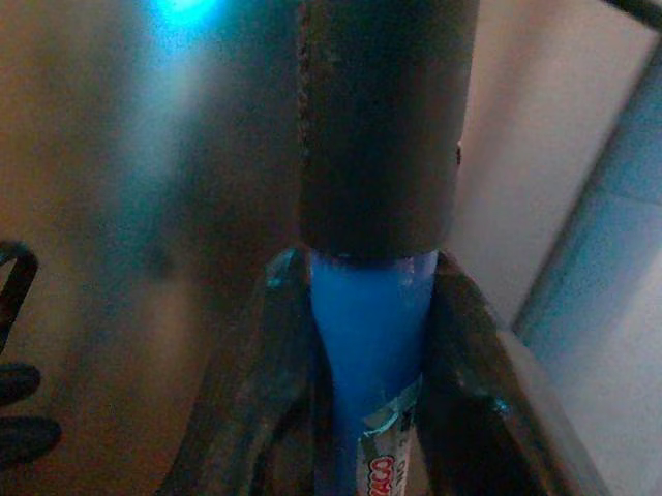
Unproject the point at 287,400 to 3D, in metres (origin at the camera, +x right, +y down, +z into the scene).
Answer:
(-0.006, 0.022, 0.058)

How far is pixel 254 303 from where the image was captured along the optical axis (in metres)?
0.070

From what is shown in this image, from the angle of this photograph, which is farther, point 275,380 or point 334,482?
point 334,482

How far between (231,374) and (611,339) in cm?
41.7

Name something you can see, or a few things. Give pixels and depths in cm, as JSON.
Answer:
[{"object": "blue broom handle", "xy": [370, 341], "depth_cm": 6.7}]

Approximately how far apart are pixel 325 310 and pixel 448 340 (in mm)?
20

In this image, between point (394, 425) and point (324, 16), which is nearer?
point (324, 16)

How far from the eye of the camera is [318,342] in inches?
2.77

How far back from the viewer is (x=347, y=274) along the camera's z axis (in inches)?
2.52

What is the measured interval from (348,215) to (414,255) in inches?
0.46

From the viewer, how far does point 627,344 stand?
362 millimetres

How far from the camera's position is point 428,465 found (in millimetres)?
71

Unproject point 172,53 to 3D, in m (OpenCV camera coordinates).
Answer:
(-0.094, -0.112, 0.243)

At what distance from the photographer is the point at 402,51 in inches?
2.10

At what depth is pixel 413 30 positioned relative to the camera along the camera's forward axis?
5.3 centimetres

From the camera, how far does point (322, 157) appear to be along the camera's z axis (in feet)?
0.195
